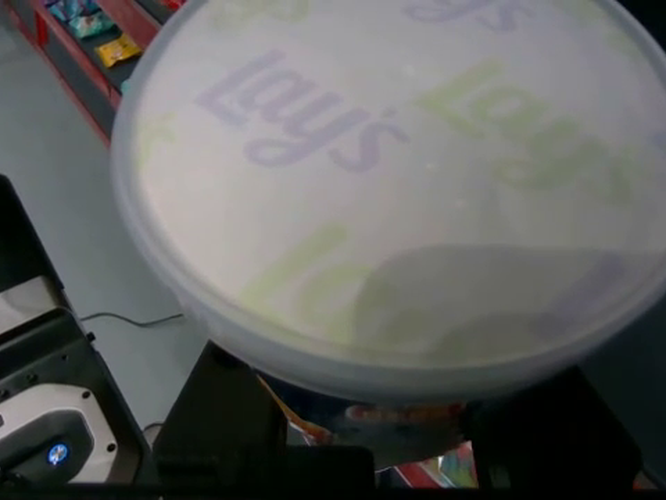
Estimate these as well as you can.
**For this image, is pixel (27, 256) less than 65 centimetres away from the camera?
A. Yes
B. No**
A

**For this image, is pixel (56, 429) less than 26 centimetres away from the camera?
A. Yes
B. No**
B

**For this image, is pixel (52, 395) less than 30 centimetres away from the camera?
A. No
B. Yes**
A

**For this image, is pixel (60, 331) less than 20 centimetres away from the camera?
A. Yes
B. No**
B

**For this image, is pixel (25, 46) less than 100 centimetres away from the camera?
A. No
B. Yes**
A

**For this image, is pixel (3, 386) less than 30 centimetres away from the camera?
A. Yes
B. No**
B

